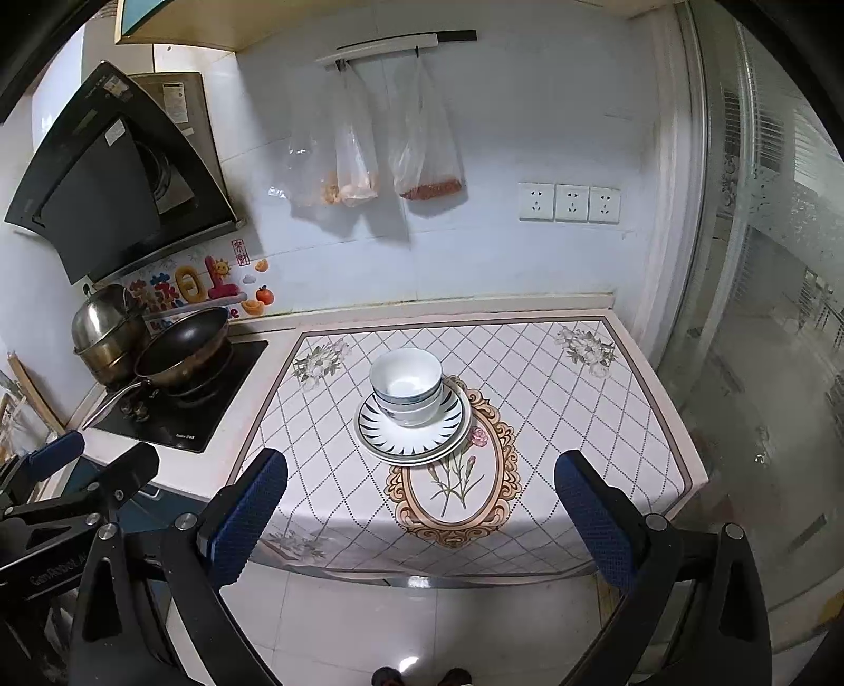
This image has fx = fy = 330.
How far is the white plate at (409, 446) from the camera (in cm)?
56.0
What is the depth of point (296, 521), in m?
0.484
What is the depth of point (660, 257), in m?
0.587
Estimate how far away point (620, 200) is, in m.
0.637
